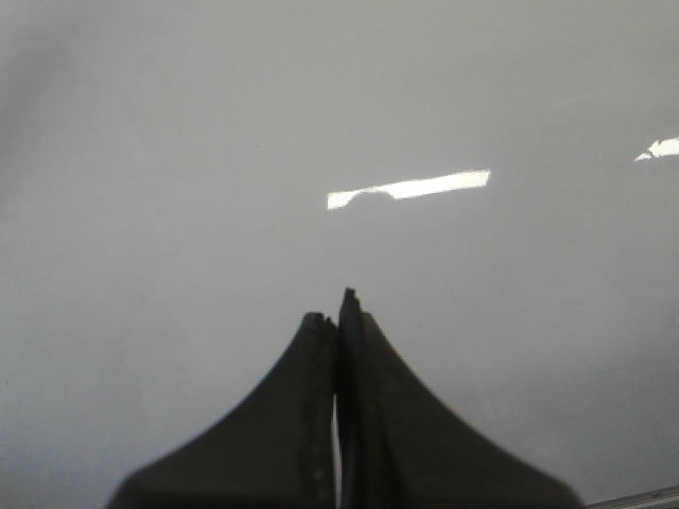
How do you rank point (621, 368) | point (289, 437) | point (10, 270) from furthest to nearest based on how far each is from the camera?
point (621, 368) → point (10, 270) → point (289, 437)

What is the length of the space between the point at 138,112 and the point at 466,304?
1.019 feet

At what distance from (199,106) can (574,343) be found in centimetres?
36.7

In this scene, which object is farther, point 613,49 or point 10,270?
point 613,49

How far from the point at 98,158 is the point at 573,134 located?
393mm

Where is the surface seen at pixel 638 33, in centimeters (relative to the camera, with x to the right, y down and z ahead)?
(25.6, -17.0, 45.1)

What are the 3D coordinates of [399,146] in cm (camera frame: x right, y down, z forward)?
(4.9, -7.1, 43.6)

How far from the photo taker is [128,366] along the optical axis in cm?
41.5

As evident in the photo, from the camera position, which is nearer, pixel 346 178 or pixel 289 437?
pixel 289 437

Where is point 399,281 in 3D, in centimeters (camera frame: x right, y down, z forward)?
(4.9, 4.2, 43.2)

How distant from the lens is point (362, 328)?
0.350 ft

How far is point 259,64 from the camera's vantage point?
1.412ft

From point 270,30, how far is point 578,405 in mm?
405

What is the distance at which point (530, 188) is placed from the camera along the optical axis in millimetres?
441

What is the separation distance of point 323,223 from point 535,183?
0.182 metres

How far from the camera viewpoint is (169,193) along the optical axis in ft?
1.382

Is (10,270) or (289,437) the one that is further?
(10,270)

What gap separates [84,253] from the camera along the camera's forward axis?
0.414 m

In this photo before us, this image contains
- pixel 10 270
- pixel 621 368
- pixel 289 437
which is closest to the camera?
pixel 289 437

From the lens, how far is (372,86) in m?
0.436

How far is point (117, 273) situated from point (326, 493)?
39.6cm

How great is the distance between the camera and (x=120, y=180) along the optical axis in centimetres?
41.9

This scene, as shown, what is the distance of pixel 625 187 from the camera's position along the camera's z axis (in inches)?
17.52
